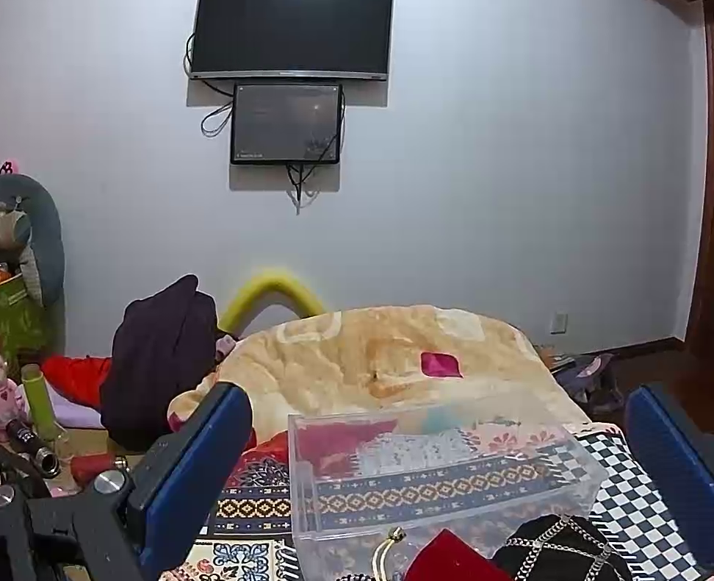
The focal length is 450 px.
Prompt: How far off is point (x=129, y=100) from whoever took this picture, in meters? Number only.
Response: 1.475

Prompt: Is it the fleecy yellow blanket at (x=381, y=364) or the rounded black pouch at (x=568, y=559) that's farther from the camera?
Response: fleecy yellow blanket

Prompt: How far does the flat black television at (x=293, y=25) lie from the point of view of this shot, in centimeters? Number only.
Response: 142.8

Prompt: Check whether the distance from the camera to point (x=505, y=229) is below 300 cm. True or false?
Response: True.

